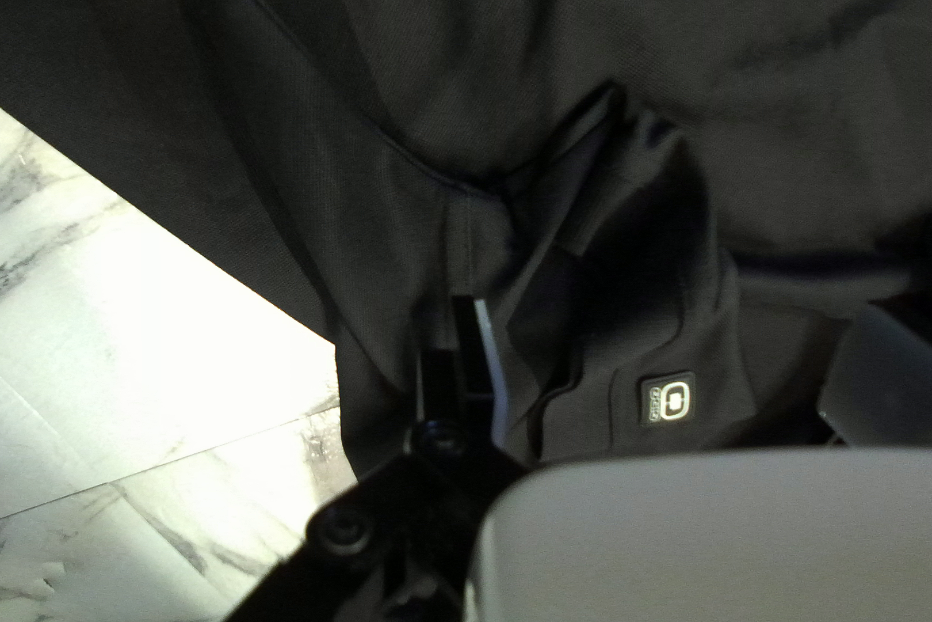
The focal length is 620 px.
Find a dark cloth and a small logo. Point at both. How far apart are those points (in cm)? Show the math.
Dark cloth: at (361, 152), depth ≈ 18.7 cm
Small logo: at (668, 405), depth ≈ 24.6 cm
Offset in the image plane ≈ 14.4 cm
Depth offset = 24.6 − 18.7 = 5.9 cm
Straight-line distance = √(offset in the image plane² + depth offset²) = √(14.4² + 5.9²) = 15.6 cm
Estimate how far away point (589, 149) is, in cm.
19.0
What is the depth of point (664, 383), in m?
0.24
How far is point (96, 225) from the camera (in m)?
0.21
